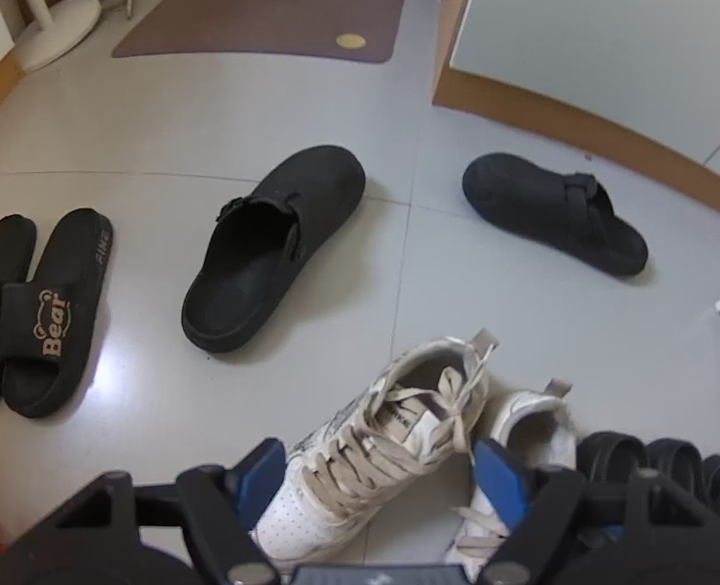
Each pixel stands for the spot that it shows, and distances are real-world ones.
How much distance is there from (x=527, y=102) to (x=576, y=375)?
43.3 centimetres

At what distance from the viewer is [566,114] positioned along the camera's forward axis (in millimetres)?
622

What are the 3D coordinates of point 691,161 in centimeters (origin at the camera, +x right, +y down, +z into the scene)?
(58.6, -25.5, 59.7)

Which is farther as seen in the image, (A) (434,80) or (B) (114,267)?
(A) (434,80)

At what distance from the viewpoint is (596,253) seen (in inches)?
20.88

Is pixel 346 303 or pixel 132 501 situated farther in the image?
pixel 346 303

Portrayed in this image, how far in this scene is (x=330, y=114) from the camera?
649mm

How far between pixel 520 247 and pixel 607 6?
0.374 meters

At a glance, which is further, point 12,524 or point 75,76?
point 75,76

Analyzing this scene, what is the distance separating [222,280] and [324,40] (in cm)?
55.2

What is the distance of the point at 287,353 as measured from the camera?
0.470 m

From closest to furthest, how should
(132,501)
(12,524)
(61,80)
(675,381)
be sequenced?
(132,501) < (12,524) < (675,381) < (61,80)

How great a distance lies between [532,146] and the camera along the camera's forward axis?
66.1 cm

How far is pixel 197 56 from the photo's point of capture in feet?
2.340

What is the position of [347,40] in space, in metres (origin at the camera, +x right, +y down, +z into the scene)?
(-0.025, -0.489, 0.748)

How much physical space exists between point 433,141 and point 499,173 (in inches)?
5.98

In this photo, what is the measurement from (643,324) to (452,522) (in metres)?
0.390

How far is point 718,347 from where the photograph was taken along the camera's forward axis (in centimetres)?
52.5

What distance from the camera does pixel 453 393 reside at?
0.354 meters

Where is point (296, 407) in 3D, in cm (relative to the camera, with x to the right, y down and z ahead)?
(-6.6, 11.8, 44.2)

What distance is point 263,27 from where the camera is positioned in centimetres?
75.9

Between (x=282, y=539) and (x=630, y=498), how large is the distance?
13.93 inches

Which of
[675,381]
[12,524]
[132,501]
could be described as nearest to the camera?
[132,501]
